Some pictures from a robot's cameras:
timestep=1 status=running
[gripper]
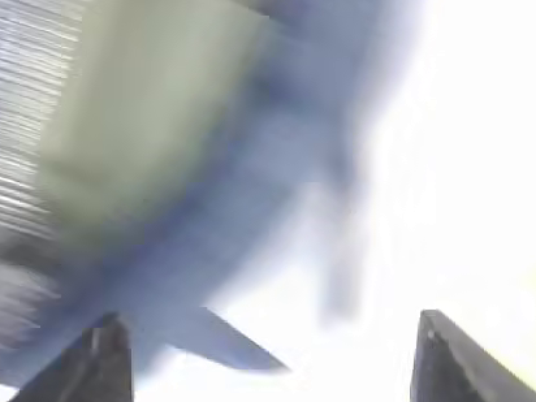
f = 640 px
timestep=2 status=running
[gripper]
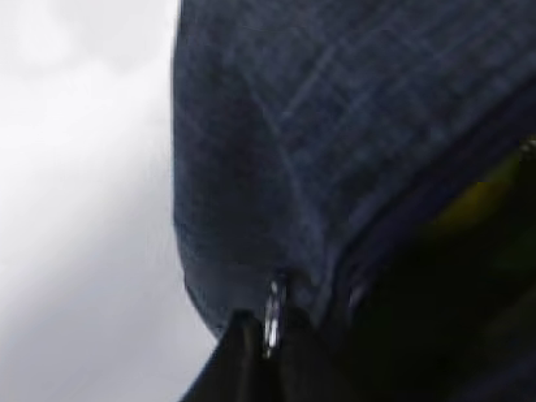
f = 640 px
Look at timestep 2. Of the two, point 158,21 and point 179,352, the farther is point 158,21.
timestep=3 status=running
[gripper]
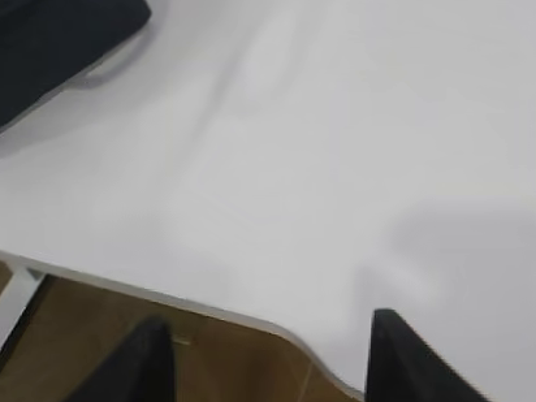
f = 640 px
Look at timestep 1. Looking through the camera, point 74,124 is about 25 centimeters away.
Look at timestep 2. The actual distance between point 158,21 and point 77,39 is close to 6 centimeters.
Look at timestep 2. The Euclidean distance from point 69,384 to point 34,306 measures 5 centimeters.
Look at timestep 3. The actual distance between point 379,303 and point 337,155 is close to 11 centimeters.
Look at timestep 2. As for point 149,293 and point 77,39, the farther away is point 77,39.
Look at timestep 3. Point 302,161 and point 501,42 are 17 centimeters apart.
